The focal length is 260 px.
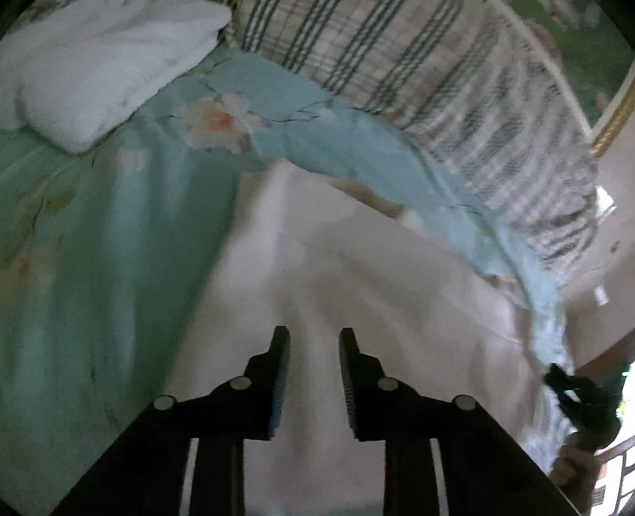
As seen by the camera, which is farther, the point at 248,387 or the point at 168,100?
the point at 168,100

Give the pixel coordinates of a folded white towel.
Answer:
(100, 65)

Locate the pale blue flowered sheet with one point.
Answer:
(88, 245)

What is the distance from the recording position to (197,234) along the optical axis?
0.166m

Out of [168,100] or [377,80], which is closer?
[168,100]

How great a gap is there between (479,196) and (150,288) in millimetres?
590

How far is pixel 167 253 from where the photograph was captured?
14.5cm

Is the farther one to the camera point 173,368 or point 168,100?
point 168,100

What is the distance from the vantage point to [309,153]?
0.281 m

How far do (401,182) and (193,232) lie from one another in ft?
0.960

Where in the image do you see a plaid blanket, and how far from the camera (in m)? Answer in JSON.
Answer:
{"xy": [423, 61], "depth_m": 0.297}

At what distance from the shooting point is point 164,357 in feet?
0.369

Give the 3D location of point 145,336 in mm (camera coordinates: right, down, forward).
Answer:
(-92, 41, 112)

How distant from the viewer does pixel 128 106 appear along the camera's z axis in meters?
0.179

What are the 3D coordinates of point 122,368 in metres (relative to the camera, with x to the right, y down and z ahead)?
(-0.099, 0.055, 0.095)

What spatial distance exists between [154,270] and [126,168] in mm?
95

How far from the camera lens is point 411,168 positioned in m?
0.382

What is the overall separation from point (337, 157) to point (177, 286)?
24.3 centimetres

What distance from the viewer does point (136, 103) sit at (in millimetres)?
191

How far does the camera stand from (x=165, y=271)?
0.139m
